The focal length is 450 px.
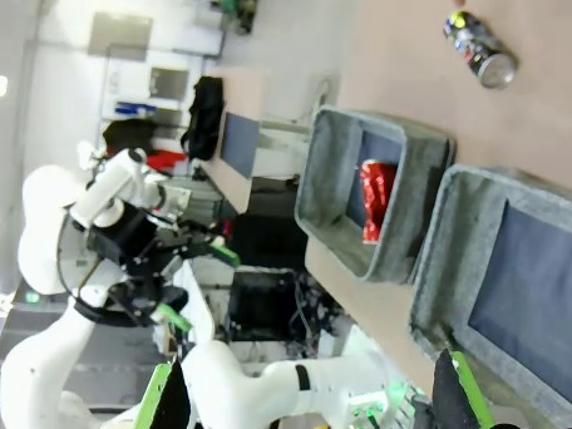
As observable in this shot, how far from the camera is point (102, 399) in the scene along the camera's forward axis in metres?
4.035

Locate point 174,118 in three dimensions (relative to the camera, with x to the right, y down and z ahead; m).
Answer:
(-1.361, -1.198, 5.526)

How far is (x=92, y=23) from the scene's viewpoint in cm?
497.3

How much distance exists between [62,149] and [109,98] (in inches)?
33.62

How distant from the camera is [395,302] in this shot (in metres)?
0.691

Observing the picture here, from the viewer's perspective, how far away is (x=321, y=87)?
9.633 ft

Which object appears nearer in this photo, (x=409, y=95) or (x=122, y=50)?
(x=409, y=95)

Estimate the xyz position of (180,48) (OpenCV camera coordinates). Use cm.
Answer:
(-128.8, -206.7, 536.4)

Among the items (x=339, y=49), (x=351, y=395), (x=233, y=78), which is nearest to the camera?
(x=351, y=395)

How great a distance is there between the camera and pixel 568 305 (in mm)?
402

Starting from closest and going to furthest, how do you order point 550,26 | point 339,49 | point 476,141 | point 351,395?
1. point 550,26
2. point 476,141
3. point 351,395
4. point 339,49

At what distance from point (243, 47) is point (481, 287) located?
15.283 feet

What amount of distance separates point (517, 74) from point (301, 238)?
1.516m

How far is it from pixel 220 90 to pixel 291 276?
4.169 feet

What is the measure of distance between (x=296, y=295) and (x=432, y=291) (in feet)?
8.036

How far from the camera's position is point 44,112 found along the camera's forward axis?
16.352 ft

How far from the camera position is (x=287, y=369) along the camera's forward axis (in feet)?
2.810

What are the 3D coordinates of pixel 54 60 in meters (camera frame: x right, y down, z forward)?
(-2.774, -1.911, 4.912)

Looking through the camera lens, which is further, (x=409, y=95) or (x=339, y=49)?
(x=339, y=49)

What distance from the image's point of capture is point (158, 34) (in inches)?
206.65

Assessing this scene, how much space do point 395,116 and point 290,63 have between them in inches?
115.27

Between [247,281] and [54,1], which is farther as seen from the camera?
[54,1]

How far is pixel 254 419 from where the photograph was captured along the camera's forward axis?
76.1cm
